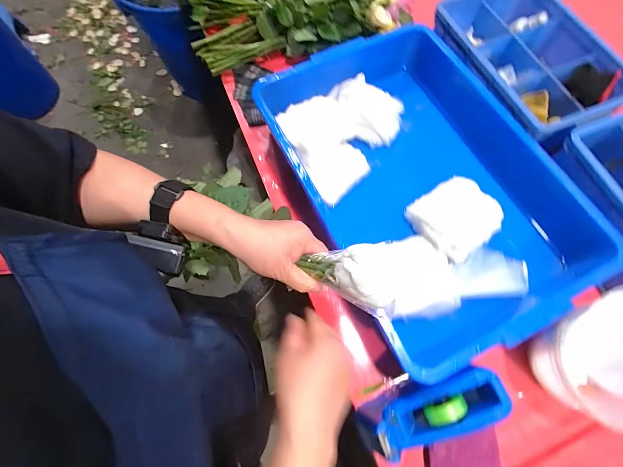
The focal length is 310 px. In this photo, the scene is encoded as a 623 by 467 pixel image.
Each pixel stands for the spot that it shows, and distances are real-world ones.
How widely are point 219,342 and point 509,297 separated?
485mm

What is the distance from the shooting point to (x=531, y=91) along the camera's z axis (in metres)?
0.614

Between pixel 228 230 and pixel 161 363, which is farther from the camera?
pixel 228 230

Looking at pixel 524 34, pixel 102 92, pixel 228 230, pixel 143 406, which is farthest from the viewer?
pixel 102 92

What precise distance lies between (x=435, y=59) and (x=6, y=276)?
2.534ft

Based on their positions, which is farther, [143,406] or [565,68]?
[565,68]

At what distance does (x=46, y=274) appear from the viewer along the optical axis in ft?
0.601

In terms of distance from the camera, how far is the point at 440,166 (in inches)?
26.81

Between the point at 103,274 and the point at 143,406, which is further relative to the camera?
the point at 103,274

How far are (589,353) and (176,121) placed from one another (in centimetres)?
186.6

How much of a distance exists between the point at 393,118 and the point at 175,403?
2.099ft

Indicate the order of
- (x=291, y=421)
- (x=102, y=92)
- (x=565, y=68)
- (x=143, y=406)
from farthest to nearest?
(x=102, y=92)
(x=565, y=68)
(x=291, y=421)
(x=143, y=406)

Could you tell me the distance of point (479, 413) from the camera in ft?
1.322

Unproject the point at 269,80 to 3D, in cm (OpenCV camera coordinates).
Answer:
(-8.2, -30.1, 60.4)

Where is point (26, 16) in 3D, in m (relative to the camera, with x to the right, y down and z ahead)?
(-1.692, -1.292, 1.865)

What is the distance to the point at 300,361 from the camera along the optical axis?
1.002ft

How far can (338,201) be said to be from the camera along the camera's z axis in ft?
1.969

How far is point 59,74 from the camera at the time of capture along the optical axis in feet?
5.923

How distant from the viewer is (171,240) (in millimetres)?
323

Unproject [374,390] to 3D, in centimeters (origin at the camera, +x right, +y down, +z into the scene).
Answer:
(10.4, 25.8, 50.3)

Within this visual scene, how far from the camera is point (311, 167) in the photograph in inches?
22.67

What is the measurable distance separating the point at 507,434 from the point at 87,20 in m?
2.790

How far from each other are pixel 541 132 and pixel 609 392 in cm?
43.1
